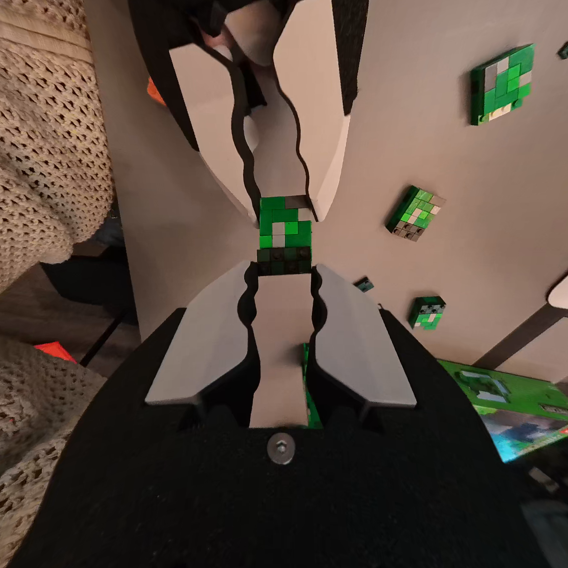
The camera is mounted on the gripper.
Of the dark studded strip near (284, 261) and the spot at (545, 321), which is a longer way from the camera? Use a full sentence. Given the dark studded strip near (284, 261) and the spot at (545, 321), the farther one from the lens is the spot at (545, 321).
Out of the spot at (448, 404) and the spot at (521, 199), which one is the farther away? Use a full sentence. In terms of distance to the camera, between the spot at (448, 404) and the spot at (521, 199) the larger belongs to the spot at (521, 199).
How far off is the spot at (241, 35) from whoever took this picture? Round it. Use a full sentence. The spot at (241, 35) sits 12 centimeters from the camera.
